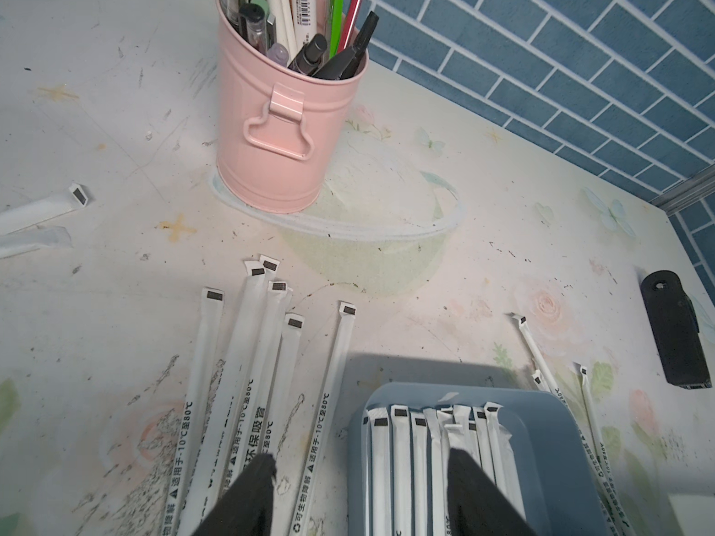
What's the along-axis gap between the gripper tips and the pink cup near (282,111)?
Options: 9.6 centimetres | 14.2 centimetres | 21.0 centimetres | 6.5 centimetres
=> 14.2 centimetres
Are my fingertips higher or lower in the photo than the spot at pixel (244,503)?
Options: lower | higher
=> higher
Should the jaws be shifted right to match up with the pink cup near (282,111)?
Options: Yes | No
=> No
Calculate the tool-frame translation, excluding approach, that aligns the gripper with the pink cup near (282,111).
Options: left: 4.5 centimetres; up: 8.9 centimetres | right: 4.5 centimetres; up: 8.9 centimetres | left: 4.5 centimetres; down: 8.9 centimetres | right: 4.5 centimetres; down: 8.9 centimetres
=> left: 4.5 centimetres; up: 8.9 centimetres
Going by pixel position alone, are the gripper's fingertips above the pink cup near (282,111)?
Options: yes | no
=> no
